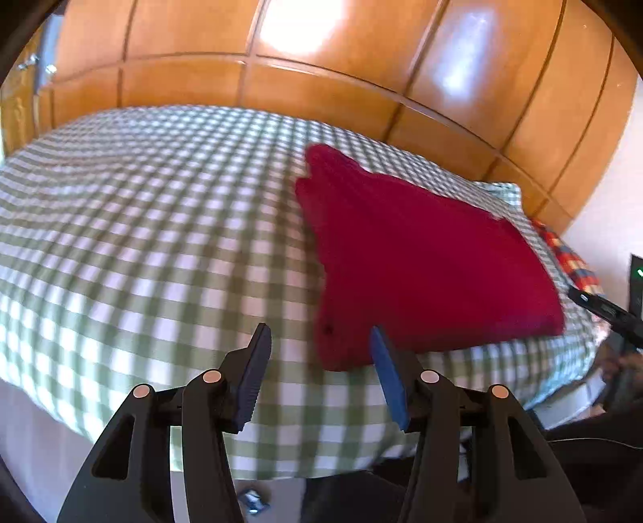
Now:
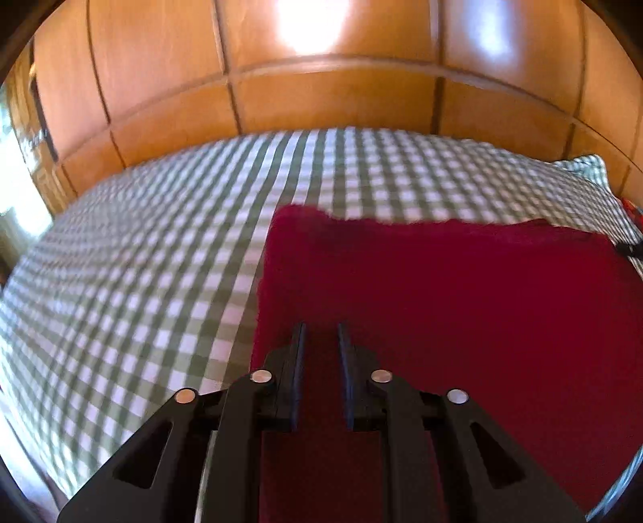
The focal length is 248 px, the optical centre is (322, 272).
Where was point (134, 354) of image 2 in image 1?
[187, 210]
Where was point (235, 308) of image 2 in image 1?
[274, 193]
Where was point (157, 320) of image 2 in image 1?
[209, 193]
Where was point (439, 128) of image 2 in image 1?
[389, 138]
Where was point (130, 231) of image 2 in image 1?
[158, 145]
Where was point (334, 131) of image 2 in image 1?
[316, 123]
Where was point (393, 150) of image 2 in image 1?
[357, 144]
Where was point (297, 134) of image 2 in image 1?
[288, 118]
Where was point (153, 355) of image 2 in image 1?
[210, 210]
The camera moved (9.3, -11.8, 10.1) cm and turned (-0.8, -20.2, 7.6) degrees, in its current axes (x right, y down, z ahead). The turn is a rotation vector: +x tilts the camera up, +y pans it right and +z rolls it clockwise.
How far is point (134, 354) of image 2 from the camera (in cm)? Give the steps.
Match in image 1: (187, 210)
Lens distortion: too large to triangulate
Depth by eye ~ 14.9 cm
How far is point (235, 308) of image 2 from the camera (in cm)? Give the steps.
Match in image 1: (274, 193)
Lens distortion: small
Without the rotation = (274, 193) rotated by (0.8, 20.2, -7.6) degrees = (352, 191)
Disparity in x = 352 - 235 = 117 px
Pixels from centre = 352 - 322 = 30 px
Depth = (focal length * move right - pixels from centre * move ahead) / disparity = (248 * 9.3 - 30 * 10.1) / 117 = (2306.4 - 303) / 117 = 2003.4 / 117 = 17.1 cm
